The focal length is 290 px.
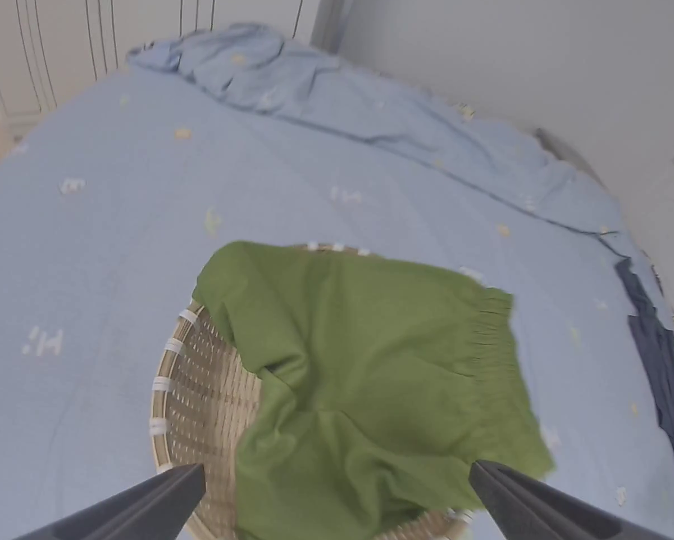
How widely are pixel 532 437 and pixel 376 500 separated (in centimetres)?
13.0

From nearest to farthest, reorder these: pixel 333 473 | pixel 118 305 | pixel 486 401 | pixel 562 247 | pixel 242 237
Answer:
1. pixel 333 473
2. pixel 486 401
3. pixel 118 305
4. pixel 242 237
5. pixel 562 247

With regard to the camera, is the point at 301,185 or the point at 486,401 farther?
the point at 301,185

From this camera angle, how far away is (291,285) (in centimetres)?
22.4

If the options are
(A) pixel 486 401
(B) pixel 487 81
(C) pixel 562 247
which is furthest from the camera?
(B) pixel 487 81

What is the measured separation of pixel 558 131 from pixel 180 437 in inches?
81.02

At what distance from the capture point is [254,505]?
137 mm

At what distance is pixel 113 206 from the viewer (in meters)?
0.330

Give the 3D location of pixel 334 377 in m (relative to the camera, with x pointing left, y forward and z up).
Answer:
(0.002, 0.226, -0.087)

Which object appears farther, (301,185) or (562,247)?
(562,247)

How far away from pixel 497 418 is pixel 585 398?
341 millimetres

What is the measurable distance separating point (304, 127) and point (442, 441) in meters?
0.559

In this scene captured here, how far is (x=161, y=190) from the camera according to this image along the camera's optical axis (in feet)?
1.194

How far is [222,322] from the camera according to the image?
18.4cm

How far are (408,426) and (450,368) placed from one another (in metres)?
0.056

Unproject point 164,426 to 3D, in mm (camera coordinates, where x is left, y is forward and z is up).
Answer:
(106, 143, -90)

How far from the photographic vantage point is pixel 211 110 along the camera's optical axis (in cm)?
51.6

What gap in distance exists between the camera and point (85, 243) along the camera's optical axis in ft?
0.944

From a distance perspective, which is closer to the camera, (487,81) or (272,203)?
(272,203)

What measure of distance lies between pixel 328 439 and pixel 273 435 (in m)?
0.043

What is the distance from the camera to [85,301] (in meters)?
0.248

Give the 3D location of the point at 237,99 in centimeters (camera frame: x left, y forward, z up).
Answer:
(19.1, 52.9, 34.1)

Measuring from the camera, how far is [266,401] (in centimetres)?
16.4
